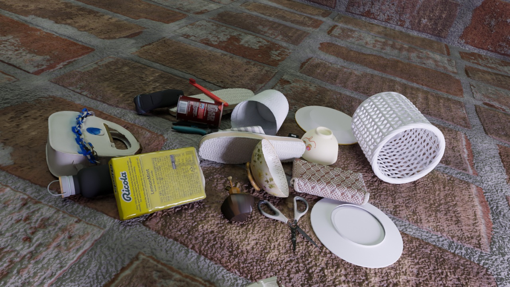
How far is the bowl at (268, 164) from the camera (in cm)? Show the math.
Opposite edges: (263, 138), (282, 197)
Physical span across the view: about 14.4 cm
Span in the image = sqrt((282 - 263)^2 + (197 - 138)^2) = 62 px
Focal length: about 370 px
Depth = focal length * physical span / span in the image = 370 * 14.4 / 62 = 85.9 cm
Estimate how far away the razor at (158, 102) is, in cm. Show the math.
Opposite edges: (135, 106), (183, 94)
Physical span across the view: about 14.3 cm
Span in the image = sqrt((183 - 135)^2 + (106 - 94)^2) = 49 px
Depth = focal length * physical span / span in the image = 370 * 14.3 / 49 = 108.0 cm
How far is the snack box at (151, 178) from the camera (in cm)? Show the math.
Opposite edges: (113, 191), (202, 170)
Physical span across the view: about 18.6 cm
Span in the image = sqrt((202 - 113)^2 + (191 - 170)^2) = 91 px
Depth = focal length * physical span / span in the image = 370 * 18.6 / 91 = 75.6 cm
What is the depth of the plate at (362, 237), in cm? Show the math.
Opposite edges: (314, 232), (399, 232)
Physical span across the view: about 19.0 cm
Span in the image = 399 - 314 = 85 px
Depth = focal length * physical span / span in the image = 370 * 19.0 / 85 = 82.7 cm
